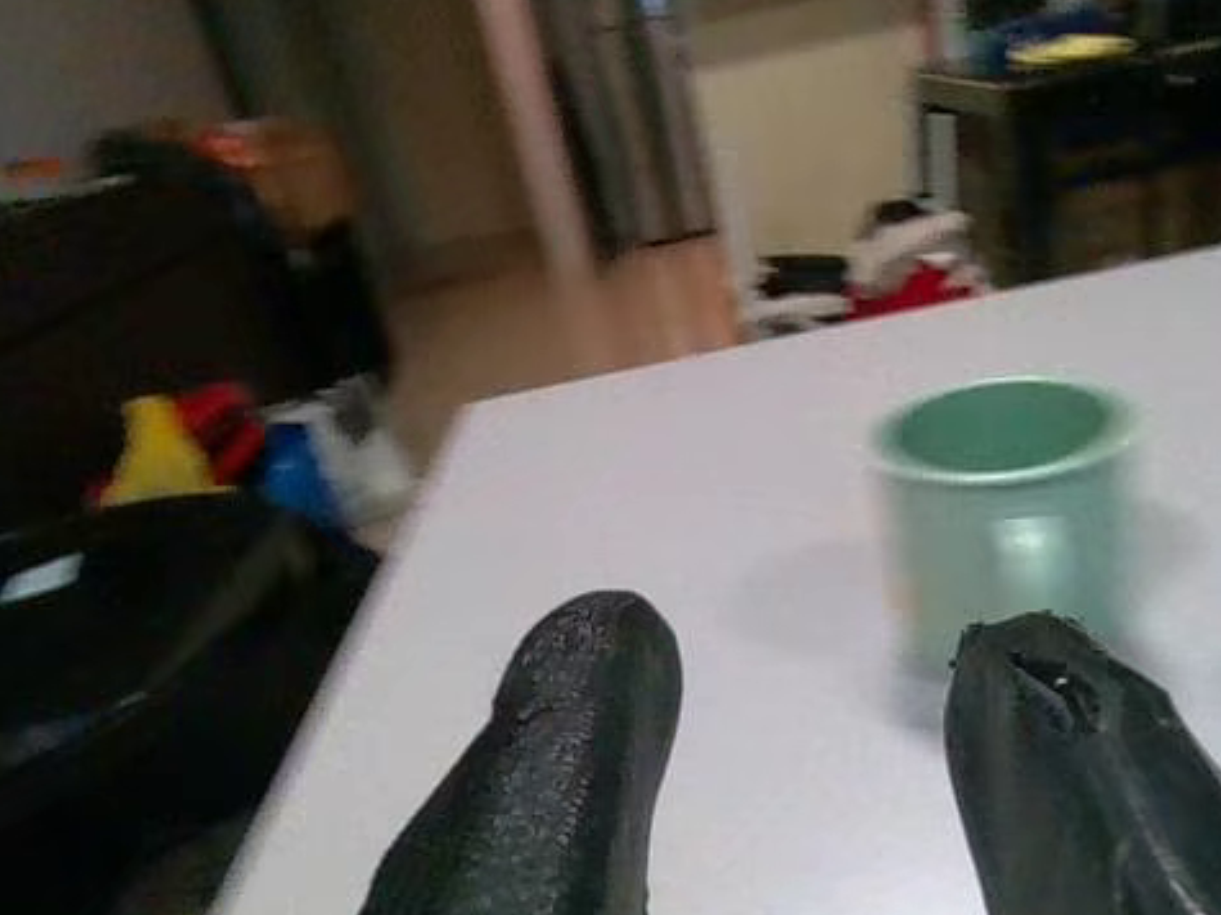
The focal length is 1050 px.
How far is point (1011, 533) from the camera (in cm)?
31.2
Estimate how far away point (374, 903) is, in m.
0.064
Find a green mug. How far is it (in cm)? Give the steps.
Location: (1001, 548)
Edge pixels: (891, 535), (1123, 505)
Size in the image = √((1123 - 891)² + (535 - 505)²) = 234 px
Real size ≈ 7.2 cm
Distance = focal length · real size / size in the image = 1050 · 7.2 / 234 = 32.3 cm
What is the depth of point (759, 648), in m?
0.392
